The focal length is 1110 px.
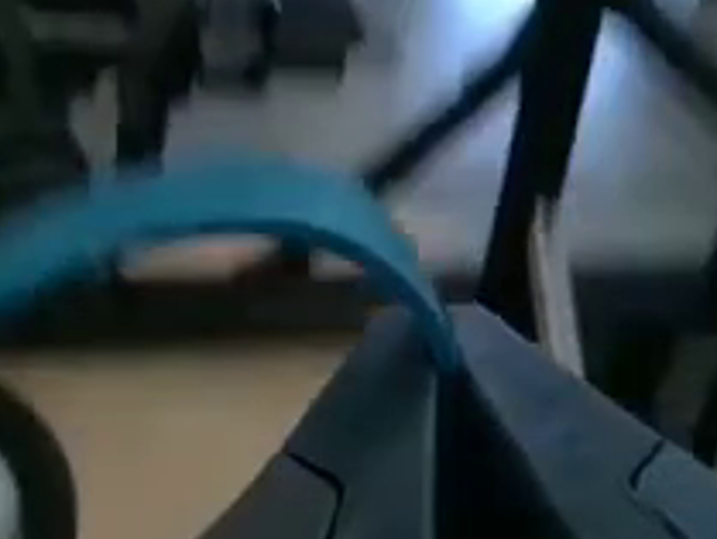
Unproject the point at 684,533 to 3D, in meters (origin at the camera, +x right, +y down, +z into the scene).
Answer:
(0.018, 0.015, 0.065)

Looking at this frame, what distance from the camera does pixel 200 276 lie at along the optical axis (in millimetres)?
848

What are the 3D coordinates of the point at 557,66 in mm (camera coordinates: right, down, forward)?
(141, -145, 790)

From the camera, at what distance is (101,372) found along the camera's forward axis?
0.76 metres

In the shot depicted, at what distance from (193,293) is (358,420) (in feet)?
2.49

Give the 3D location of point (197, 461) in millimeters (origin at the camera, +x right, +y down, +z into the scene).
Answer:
(-100, 117, 698)

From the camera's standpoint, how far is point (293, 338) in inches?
32.69

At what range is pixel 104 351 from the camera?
2.552 ft

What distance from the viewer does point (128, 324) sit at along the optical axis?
2.579ft

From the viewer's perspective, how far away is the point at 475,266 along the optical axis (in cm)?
92.5

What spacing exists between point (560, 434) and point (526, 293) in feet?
2.60

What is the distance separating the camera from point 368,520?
0.07 meters

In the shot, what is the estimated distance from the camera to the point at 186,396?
0.75 metres

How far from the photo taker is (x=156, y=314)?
0.80 m
